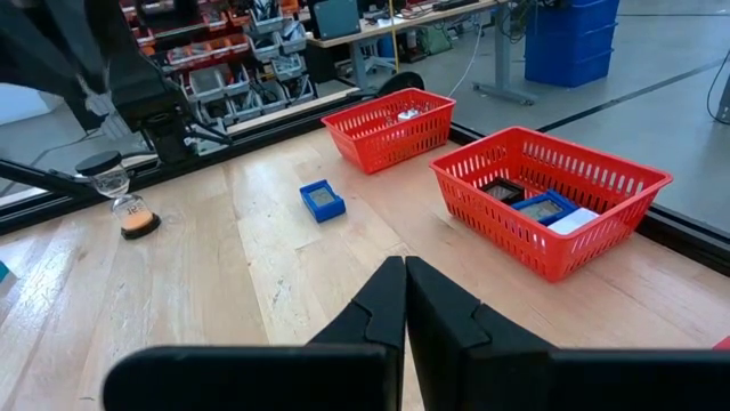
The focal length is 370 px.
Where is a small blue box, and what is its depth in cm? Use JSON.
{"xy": [322, 202], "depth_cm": 41.6}
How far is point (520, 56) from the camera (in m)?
3.445
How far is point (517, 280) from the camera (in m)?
0.288
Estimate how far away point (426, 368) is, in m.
0.079
